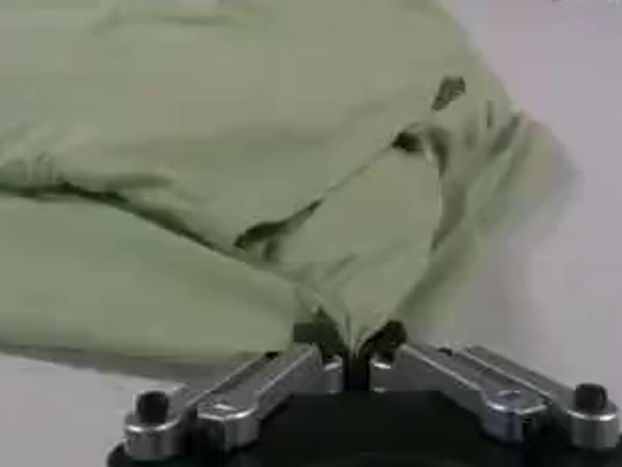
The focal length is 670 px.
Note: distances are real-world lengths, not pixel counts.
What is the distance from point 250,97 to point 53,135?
0.356ft

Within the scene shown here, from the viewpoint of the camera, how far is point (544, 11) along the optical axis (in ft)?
1.776

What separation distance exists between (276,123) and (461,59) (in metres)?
0.158

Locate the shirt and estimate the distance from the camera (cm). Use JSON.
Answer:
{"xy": [45, 111], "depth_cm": 35.9}

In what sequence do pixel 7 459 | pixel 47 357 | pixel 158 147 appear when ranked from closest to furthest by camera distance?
pixel 7 459, pixel 47 357, pixel 158 147

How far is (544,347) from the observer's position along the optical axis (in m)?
0.250

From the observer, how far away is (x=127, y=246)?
27.9 centimetres

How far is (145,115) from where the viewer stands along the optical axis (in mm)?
358

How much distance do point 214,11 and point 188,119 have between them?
16.1 centimetres

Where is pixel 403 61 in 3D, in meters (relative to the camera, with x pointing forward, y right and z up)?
(0.429, 0.061, 0.112)

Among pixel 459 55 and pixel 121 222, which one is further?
pixel 459 55

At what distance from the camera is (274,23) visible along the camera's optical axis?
1.542 feet

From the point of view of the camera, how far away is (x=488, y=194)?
1.064 ft

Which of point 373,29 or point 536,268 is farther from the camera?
point 373,29

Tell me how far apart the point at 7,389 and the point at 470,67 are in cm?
33.0

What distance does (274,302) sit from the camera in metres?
0.241

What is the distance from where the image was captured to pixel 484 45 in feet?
1.560

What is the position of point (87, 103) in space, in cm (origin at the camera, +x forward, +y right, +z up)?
(36.8, -12.3, 7.2)
